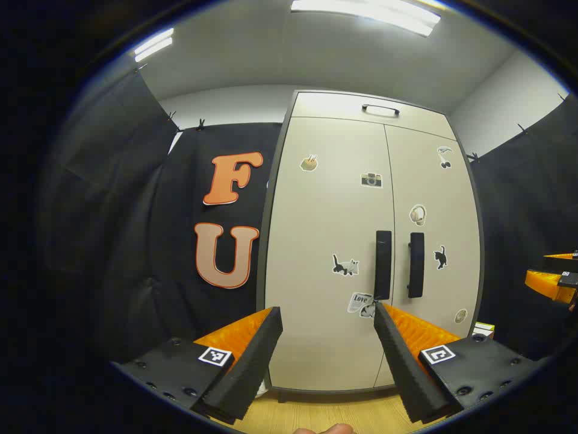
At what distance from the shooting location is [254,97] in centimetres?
192.8

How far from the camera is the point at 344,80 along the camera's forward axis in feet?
6.08

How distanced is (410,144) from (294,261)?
45.1cm

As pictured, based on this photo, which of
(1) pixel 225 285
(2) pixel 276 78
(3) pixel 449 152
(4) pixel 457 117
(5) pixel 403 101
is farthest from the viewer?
(2) pixel 276 78

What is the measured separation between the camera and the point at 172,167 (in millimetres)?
864

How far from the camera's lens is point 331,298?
1.091ft

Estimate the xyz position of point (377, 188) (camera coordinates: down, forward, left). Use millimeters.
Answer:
(-73, 384, -192)

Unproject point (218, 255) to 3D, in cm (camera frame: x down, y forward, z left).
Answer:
(18.4, 79.1, 31.2)

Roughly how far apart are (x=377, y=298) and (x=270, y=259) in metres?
0.22

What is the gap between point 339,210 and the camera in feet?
1.25

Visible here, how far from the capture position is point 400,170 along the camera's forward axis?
0.39 meters

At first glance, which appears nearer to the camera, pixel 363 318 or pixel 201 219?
pixel 363 318

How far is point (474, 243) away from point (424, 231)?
0.17 meters

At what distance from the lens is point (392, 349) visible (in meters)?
0.07

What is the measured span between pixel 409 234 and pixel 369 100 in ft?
1.64

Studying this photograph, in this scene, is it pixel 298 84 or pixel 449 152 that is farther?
pixel 298 84

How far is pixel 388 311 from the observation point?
0.375 ft

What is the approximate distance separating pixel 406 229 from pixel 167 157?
1143mm

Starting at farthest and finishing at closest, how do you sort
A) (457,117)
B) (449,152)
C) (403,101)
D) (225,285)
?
(457,117), (225,285), (403,101), (449,152)

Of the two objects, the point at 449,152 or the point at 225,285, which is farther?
the point at 225,285

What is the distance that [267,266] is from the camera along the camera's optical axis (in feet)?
1.19

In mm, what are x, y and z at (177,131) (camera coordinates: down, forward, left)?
(-605, 966, 746)

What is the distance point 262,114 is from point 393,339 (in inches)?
90.25
